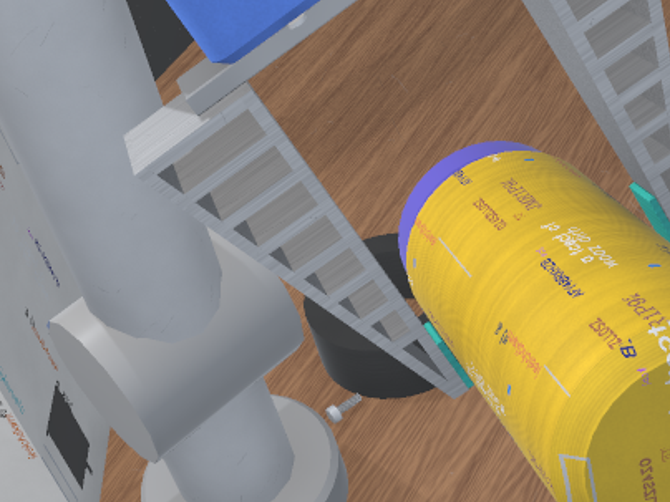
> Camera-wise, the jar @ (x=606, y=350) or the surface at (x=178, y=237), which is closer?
the jar @ (x=606, y=350)
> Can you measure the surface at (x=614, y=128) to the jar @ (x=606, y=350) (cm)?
around 7.2 centimetres
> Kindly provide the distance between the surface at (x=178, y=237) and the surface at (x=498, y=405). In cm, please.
around 31.3 centimetres
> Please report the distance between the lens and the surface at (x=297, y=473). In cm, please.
around 77.0 centimetres
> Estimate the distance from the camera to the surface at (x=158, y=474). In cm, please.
around 79.5 centimetres
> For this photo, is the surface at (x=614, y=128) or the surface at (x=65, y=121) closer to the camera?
the surface at (x=614, y=128)
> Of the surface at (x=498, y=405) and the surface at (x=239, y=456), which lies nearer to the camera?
the surface at (x=498, y=405)
